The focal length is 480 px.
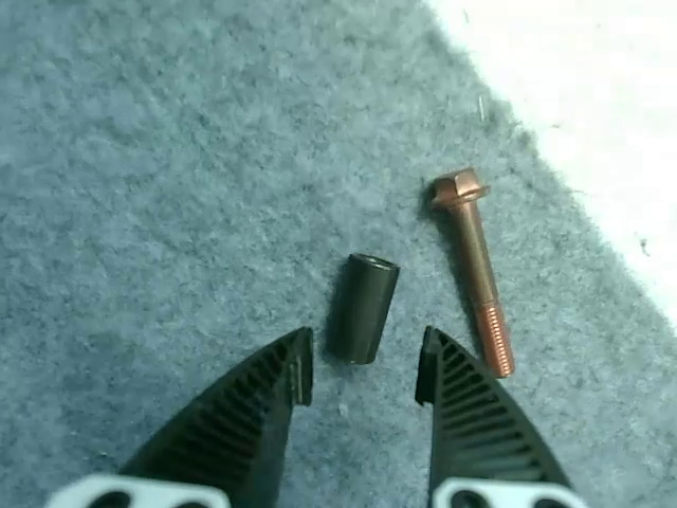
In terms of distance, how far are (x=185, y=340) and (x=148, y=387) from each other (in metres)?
0.022

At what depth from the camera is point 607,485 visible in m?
0.183

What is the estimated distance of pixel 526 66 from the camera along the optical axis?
0.168 m

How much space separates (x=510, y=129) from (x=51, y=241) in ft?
0.542

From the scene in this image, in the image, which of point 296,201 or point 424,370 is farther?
point 296,201

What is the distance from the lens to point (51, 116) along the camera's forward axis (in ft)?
0.531

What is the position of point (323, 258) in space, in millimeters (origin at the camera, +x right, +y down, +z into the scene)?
(-10, 2, 170)

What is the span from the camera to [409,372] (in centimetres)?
17.6

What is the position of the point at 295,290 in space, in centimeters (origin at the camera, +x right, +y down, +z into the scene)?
(-2.0, 1.3, 17.1)

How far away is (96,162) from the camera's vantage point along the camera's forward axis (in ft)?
0.538

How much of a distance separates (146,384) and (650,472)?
0.193 meters

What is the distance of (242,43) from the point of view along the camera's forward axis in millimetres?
163

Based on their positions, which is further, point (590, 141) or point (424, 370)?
point (590, 141)

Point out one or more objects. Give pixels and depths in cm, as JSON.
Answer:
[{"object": "short black cylindrical sleeve", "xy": [365, 307], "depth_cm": 15.7}, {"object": "copper hex-head bolt", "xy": [476, 275], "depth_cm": 16.4}]

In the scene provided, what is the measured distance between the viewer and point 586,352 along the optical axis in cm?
17.8

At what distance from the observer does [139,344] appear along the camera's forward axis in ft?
0.558

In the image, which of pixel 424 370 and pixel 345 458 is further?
pixel 345 458

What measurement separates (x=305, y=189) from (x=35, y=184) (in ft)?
0.302
